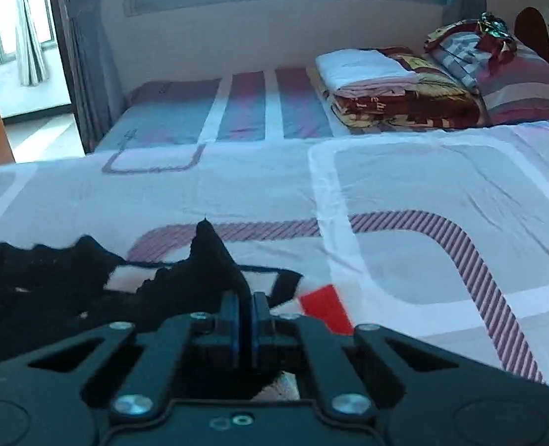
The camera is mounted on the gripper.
Between point x=123, y=17 and point x=27, y=5, the one closer to the camera is point x=123, y=17.
Between point x=198, y=54 and point x=51, y=364, the one closer to the camera is point x=51, y=364.
Between point x=413, y=16 and point x=118, y=222, the one closer to the camera is point x=118, y=222.
The estimated distance from point x=51, y=364 to point x=27, y=5 is 3.9 m.
The segment joining point x=123, y=17 and point x=198, y=54 has a length of 0.4 m.
As the crow flies, point x=413, y=16 to point x=118, y=222 is 1.8 m.
